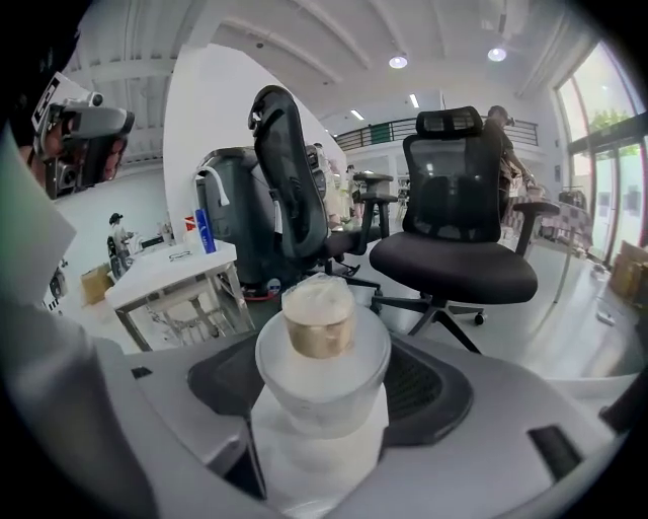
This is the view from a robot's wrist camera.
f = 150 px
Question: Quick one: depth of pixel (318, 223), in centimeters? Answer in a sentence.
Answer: In this image, the depth of pixel (318, 223) is roughly 61.9 centimeters.

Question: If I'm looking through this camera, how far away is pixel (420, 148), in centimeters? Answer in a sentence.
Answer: The z-distance from the camera to pixel (420, 148) is 64.1 centimeters.

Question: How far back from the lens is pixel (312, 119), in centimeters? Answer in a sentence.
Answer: Pixel (312, 119) has a depth from the camera of 269.6 centimeters.

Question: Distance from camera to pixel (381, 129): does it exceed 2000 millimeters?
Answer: Yes.

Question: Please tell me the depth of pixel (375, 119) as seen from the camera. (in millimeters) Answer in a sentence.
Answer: Looking through the camera, pixel (375, 119) is about 4367 millimeters away.

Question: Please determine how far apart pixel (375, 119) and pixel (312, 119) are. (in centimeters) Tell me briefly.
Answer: Straight-line distance, pixel (375, 119) to pixel (312, 119): 341.2 centimeters.

